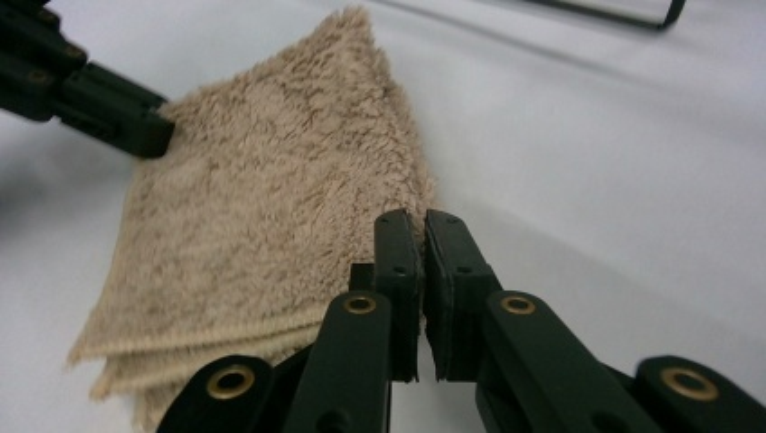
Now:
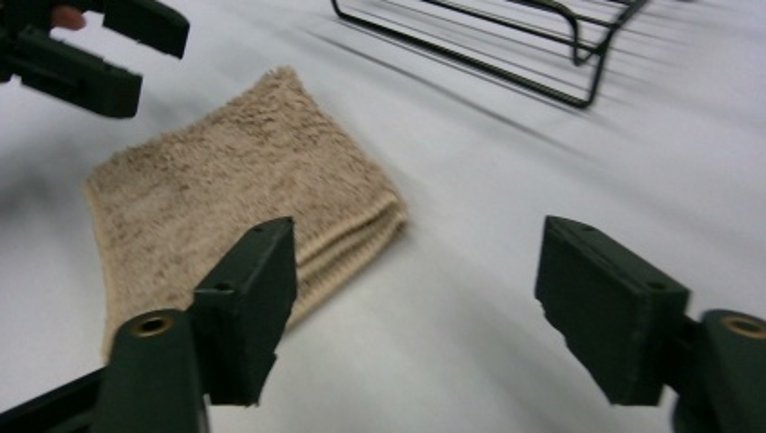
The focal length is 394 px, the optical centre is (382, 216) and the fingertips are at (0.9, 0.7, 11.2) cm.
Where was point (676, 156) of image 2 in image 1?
out of view
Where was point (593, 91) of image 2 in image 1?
[676, 6]
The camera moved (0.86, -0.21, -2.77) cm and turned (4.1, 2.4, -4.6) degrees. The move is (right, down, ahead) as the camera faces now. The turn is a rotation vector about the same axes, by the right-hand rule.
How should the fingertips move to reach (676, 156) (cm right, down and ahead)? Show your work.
In image 1: out of view, so can't triangulate
Estimated depth ≈ 16.5 cm
Right of the camera ≈ 12.5 cm
Down from the camera ≈ -2.5 cm
From the fingertips = (right, down, depth) - fingertips = (12.5, -2.5, 16.5) - (0.9, 0.7, 11.2) = (11.6, -3.2, 5.3) cm
Between the fingers? no
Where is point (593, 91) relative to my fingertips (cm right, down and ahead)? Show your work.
In image 1: (676, 6)
Lens distortion: small
With the camera's turn undone = (676, 6) rotated by (-4.1, -2.4, 4.6) degrees = (656, 68)
Shift in x = 656 - 593 = 63 px
Pixels from centre = 656 - 382 = 274 px
Depth = (focal length × move right - pixels from centre × move ahead) / shift = (394 × 0.86 - 274 × (-2.77)) / 63 = (338.84 - (-758.98)) / 63 = 1097.82 / 63 = 17.4 cm
Right of the camera = (x - centre x) × depth / focal length = (593 - 382) × 17.4 / 394 = 9.3 cm
Down from the camera = (y - centre y) × depth / focal length = (91 - 216) × 17.4 / 394 = -5.5 cm
From the fingertips = (right, down, depth) - fingertips = (9.3, -5.5, 17.4) - (0.9, 0.7, 11.2) = (8.4, -6.2, 6.2) cm
Between the fingers? no
